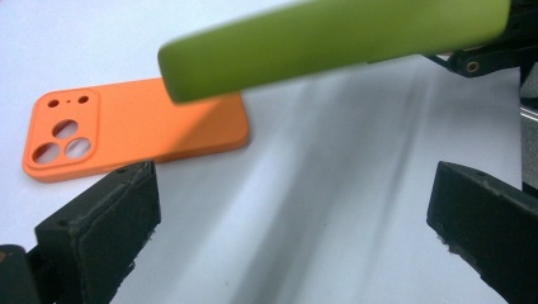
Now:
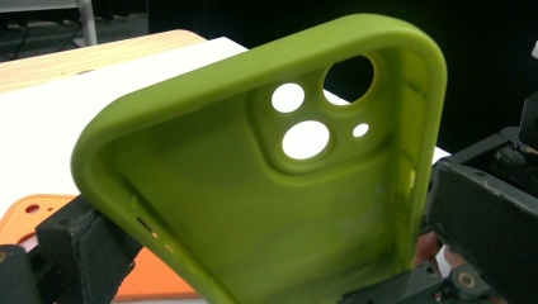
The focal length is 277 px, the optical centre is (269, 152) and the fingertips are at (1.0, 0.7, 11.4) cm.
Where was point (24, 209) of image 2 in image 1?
[47, 104]
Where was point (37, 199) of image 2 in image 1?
[54, 95]
